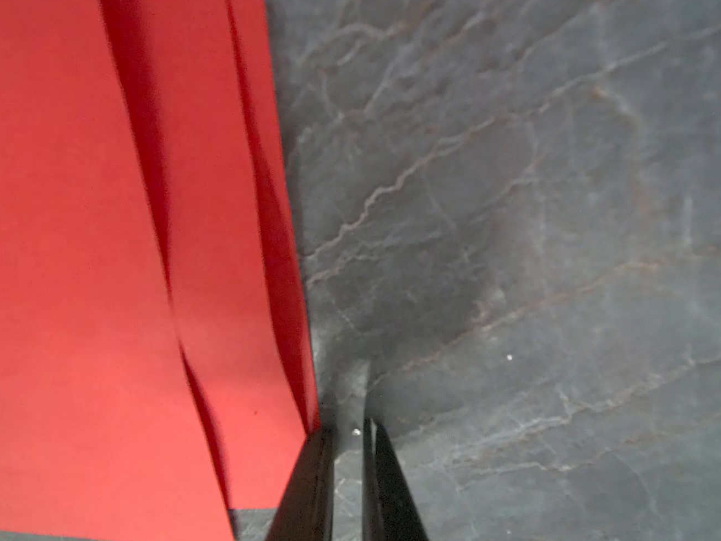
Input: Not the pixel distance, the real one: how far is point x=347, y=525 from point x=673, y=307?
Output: roughly 10.2 centimetres
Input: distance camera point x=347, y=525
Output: It's about 11.8 centimetres away.
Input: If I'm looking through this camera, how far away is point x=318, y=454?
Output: It's roughly 8.5 centimetres from the lens.
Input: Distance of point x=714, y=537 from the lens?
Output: It's 11.4 centimetres away.
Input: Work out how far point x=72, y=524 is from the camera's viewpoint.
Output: That's 12.2 centimetres.
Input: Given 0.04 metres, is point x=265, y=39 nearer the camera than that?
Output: Nope.
